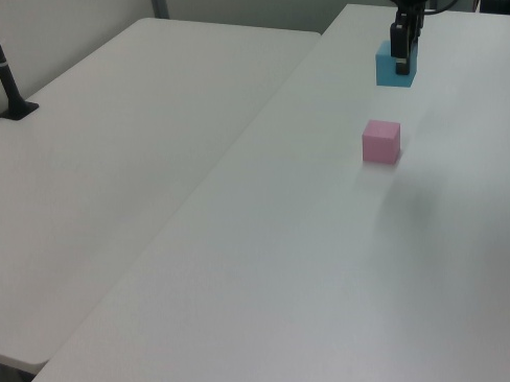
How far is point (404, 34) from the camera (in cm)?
99.7
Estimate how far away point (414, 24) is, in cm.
102.7
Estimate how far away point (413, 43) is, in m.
1.11
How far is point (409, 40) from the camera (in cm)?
103.6
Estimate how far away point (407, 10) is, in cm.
100.3
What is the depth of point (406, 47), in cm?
101.6
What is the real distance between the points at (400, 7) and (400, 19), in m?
0.02
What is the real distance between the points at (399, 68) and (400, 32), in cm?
8.3
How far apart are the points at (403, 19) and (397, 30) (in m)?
0.03
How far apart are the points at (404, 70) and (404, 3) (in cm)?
11.6
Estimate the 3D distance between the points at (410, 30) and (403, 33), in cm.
4.6
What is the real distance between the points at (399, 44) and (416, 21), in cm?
5.0
